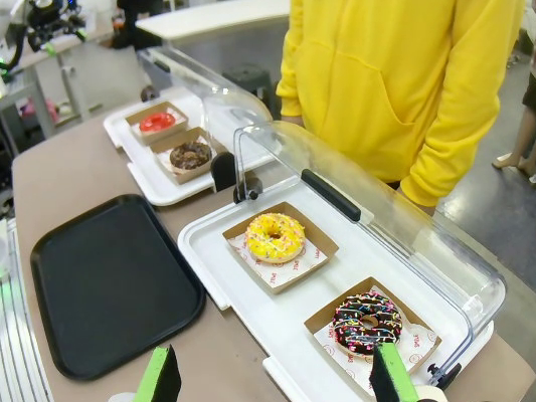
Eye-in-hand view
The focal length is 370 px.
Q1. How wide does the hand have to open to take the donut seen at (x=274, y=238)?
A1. Around 0.095 m

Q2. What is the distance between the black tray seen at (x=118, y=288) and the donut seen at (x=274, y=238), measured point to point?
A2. Around 0.280 m

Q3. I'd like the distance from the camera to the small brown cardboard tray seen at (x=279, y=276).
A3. Around 0.556 m

